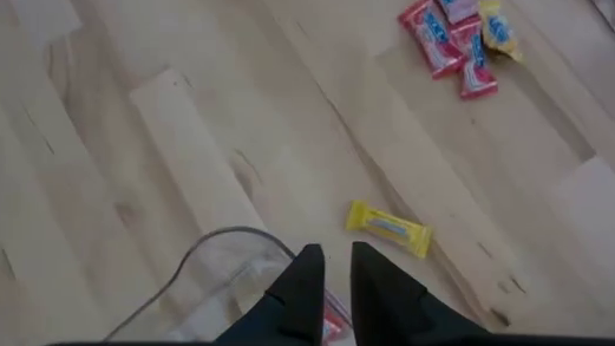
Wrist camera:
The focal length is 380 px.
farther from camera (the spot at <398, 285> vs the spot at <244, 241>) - The spot at <244, 241>
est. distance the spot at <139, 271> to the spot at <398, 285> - 25.3 cm
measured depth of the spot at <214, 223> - 28.4 cm
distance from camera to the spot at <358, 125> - 29.5 cm
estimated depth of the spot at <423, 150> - 28.9 cm
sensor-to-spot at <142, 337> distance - 26.8 cm
